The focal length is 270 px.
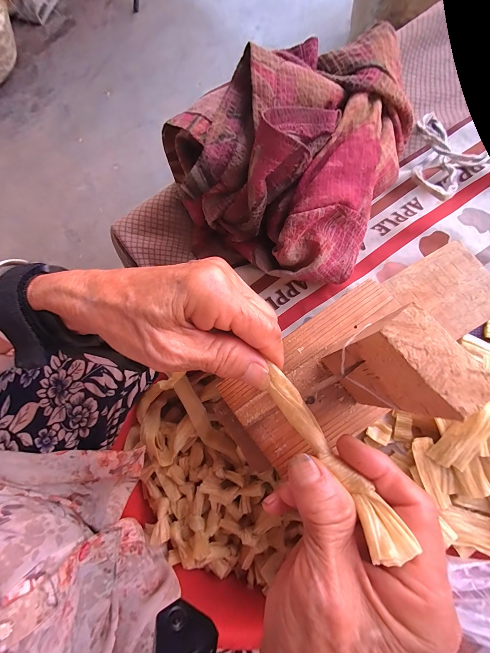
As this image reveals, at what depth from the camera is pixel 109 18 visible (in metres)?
0.933

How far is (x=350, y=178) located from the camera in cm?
20.3

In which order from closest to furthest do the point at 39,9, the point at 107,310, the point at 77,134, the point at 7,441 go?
the point at 107,310
the point at 7,441
the point at 77,134
the point at 39,9

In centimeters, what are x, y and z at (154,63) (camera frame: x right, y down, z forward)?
(-31.2, -91.2, 92.4)

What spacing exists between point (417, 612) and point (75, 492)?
311 mm

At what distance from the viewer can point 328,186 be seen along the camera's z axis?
0.647ft

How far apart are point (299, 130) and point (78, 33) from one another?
131.6 centimetres

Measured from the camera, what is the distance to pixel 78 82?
0.871 meters

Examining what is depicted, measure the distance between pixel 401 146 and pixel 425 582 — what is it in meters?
0.305

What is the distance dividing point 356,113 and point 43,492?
439 mm

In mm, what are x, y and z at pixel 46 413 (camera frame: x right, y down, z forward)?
(-189, 83, 255)

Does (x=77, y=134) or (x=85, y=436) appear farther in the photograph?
(x=77, y=134)

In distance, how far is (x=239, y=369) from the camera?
0.141 metres

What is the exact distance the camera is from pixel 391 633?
0.101 meters

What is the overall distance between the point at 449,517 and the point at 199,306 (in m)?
0.249

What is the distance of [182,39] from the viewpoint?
923mm

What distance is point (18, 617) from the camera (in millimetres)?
192

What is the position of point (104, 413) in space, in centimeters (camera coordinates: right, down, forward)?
(-14.6, 9.0, 27.8)

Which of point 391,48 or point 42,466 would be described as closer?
point 391,48

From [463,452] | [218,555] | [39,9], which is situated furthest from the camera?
[39,9]

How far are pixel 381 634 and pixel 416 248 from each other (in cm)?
27.7

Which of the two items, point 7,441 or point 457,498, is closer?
point 457,498

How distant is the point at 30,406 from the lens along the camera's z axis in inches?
9.92
